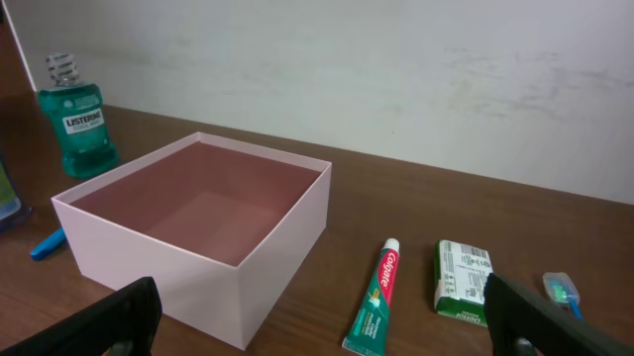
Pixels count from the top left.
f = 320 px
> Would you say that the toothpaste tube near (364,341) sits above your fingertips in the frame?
No.
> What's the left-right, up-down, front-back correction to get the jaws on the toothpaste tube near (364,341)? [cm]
Right 4.0 cm / down 16.1 cm / forward 11.1 cm.
